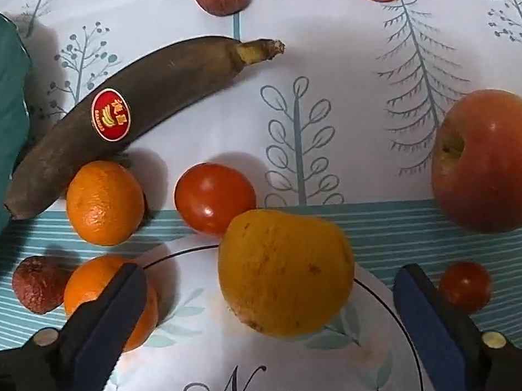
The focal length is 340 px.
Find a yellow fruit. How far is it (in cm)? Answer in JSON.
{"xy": [285, 267], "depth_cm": 11.2}
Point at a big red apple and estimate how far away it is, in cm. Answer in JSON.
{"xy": [490, 159], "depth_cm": 11.1}
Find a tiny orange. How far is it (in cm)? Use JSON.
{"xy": [103, 197], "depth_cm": 13.5}
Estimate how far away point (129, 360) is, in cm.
14.9
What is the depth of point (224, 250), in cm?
12.3
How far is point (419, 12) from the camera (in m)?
0.19
